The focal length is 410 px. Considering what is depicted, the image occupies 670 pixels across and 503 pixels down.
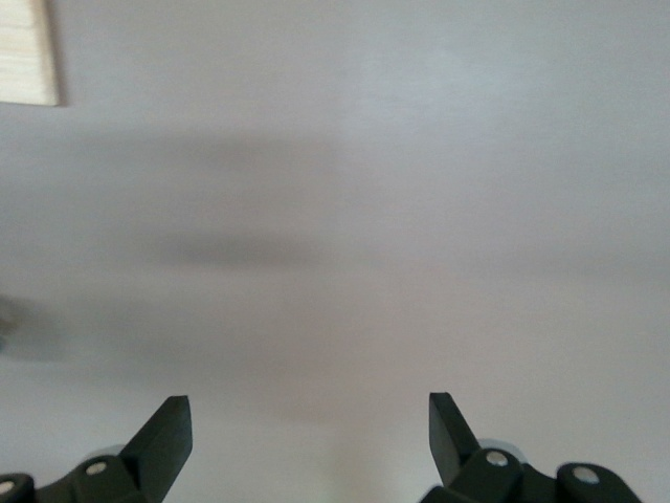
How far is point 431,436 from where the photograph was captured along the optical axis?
145 mm

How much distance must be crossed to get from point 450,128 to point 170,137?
281mm

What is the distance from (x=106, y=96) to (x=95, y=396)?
0.364 meters

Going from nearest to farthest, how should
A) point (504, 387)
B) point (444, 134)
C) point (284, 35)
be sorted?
1. point (284, 35)
2. point (444, 134)
3. point (504, 387)

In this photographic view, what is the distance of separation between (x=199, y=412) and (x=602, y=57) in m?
0.595

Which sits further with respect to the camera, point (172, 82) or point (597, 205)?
point (597, 205)

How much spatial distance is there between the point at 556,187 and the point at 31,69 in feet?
1.736

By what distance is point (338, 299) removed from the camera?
464 millimetres

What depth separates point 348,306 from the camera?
0.467 m

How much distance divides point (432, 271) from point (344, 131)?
18.0cm

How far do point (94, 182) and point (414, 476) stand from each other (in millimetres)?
539

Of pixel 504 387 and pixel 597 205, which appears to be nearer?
pixel 597 205

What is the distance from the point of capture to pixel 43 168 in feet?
1.362

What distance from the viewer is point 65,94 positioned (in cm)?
39.2

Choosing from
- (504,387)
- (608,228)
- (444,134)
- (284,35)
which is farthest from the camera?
(504,387)

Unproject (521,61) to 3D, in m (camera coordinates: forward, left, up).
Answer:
(0.383, -0.176, 0.183)

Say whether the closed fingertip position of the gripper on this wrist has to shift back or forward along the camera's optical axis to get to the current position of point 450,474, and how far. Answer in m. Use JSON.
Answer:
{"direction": "back", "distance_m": 0.043}

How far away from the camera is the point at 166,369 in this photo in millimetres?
496

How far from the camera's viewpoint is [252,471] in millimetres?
550

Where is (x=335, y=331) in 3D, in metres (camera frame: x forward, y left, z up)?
(0.478, 0.003, -0.092)

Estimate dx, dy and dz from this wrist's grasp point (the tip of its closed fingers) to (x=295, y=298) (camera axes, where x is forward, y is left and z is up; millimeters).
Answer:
(300, 37, 8)

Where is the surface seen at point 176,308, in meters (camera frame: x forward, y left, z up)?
(0.468, 0.187, -0.064)

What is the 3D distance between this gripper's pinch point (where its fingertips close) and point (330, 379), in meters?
0.351

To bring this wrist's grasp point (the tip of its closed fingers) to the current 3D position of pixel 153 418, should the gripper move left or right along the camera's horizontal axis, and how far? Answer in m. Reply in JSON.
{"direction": "left", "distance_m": 0.049}

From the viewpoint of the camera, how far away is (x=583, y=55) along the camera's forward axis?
38.1 cm

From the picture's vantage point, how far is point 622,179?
420 millimetres

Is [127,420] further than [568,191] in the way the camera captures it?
Yes
